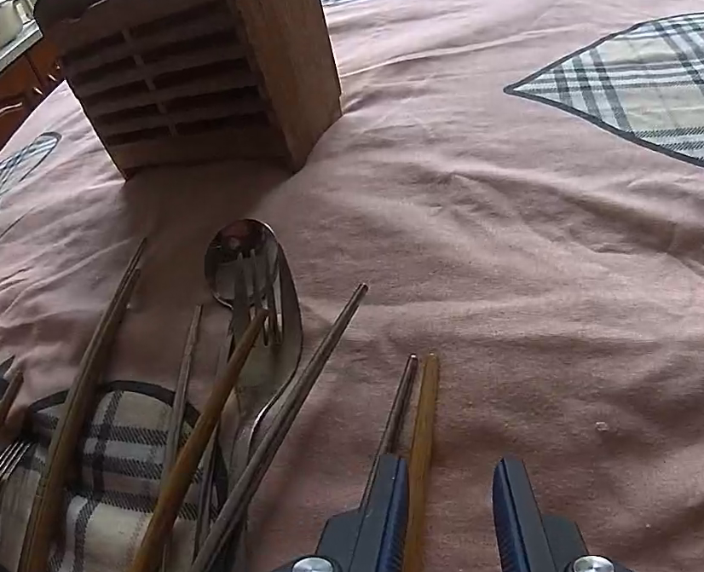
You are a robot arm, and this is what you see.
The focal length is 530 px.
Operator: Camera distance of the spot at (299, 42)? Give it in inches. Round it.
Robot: 10 inches
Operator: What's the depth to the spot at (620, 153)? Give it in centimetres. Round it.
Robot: 20 centimetres
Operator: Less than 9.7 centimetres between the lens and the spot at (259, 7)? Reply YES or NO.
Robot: NO
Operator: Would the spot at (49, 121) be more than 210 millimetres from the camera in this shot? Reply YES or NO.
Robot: YES
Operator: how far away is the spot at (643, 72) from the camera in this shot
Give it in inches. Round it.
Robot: 10 inches
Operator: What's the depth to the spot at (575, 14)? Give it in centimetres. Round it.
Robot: 33 centimetres
